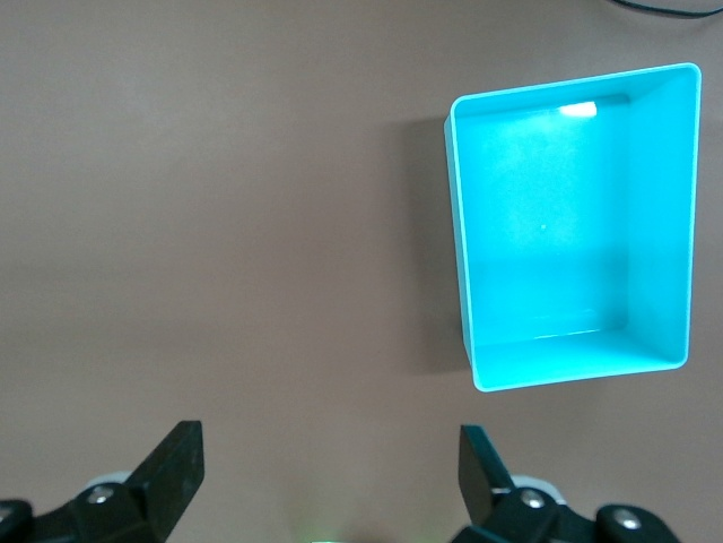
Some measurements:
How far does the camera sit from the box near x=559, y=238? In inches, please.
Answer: around 21.9 in
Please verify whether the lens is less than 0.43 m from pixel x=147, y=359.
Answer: no
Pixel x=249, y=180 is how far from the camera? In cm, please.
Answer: around 54.1 cm
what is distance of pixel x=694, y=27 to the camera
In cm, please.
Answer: around 49.8 cm
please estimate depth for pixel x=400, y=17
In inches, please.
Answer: around 19.5 in
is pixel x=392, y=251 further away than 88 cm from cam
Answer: no
